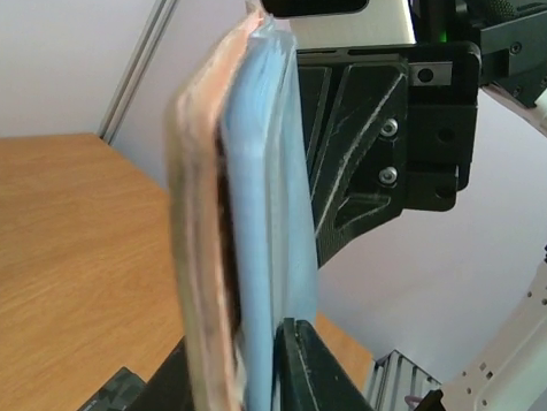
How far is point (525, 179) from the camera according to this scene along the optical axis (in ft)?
2.380

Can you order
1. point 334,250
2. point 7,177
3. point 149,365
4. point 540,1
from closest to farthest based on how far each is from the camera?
1. point 334,250
2. point 540,1
3. point 149,365
4. point 7,177

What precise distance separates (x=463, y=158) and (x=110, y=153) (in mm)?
813

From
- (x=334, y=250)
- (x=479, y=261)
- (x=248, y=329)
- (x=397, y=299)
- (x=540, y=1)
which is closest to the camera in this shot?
(x=248, y=329)

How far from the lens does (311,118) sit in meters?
0.166

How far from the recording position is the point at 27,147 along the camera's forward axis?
74.1cm

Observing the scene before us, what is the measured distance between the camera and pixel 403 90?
0.549 feet

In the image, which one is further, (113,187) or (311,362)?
(113,187)

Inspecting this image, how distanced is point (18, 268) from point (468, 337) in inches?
28.25

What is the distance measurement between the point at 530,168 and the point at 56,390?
717mm

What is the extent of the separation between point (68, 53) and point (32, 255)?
37.5 cm

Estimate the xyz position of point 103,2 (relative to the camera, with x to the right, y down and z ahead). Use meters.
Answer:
(-0.289, -0.346, 0.734)

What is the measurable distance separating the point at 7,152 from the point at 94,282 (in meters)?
0.300

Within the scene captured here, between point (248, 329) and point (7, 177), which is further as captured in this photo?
point (7, 177)

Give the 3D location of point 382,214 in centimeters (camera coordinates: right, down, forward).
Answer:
(4.3, 0.3, 18.0)

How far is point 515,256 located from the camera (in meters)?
0.755

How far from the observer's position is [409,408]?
0.719 metres

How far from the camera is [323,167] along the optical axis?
149mm

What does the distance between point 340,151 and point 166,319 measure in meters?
0.495

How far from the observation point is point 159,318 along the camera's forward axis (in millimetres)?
583

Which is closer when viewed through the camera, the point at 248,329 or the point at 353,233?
the point at 248,329

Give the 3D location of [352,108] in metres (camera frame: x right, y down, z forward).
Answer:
(0.028, -0.035, 0.161)

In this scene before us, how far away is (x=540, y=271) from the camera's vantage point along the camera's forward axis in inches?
17.28
